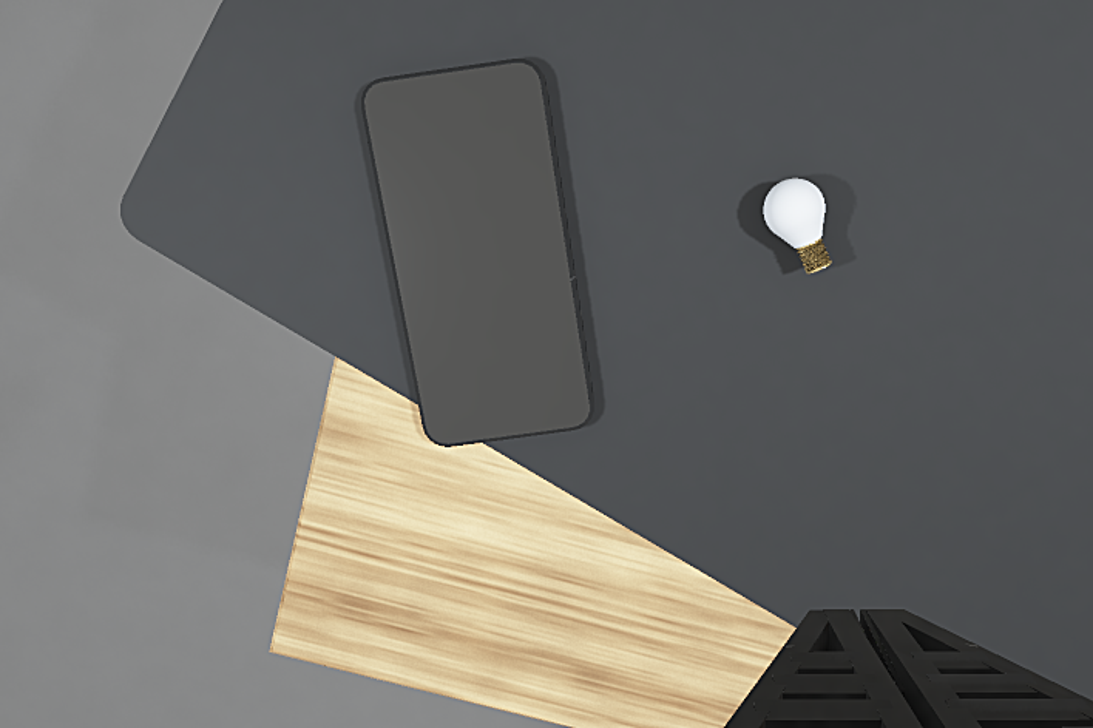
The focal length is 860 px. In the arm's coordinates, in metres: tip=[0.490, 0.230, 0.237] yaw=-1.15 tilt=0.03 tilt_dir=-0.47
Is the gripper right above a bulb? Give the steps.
Bulb: at (798, 219)
Spot straight below the gripper: (692, 317)
Error right in the picture ≈ 0.041 m
Error up in the picture ≈ 0.043 m
Picture right, in the arm's axes = (cos(yaw), sin(yaw)) = (cos(-1.15), sin(-1.15)) = (0.408, -0.913)
Picture up, in the arm's axes = (-sin(yaw), cos(yaw)) = (0.913, 0.408)
Move = error right × picture right + error up × picture up = 0.041 × (0.408, -0.913) + 0.043 × (0.913, 0.408) = (0.056, -0.020) m
New position = tip + move = (0.490, 0.230) + (0.056, -0.020) = (0.546, 0.210) m
Distance to move = √(0.056² + (-0.020)²) = 0.059 m
Lined up (within 0.02 m)? 0.059 ≥ 0.02, so no
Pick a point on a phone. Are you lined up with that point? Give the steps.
Phone: at (480, 250)
Spot straight below the gripper: (692, 317)
Error right in the picture ≈ -0.090 m
Error up in the picture ≈ 0.031 m
Picture right, in the arm's axes = (cos(yaw), sin(yaw)) = (cos(-1.15), sin(-1.15)) = (0.408, -0.913)
Picture up, in the arm's axes = (-sin(yaw), cos(yaw)) = (0.913, 0.408)
Move = error right × picture right + error up × picture up = -0.090 × (0.408, -0.913) + 0.031 × (0.913, 0.408) = (-0.008, 0.095) m
New position = tip + move = (0.490, 0.230) + (-0.008, 0.095) = (0.482, 0.325) m
Distance to move = √((-0.008)² + 0.095²) = 0.095 m
Lined up (within 0.02 m)? 0.095 ≥ 0.02, so no
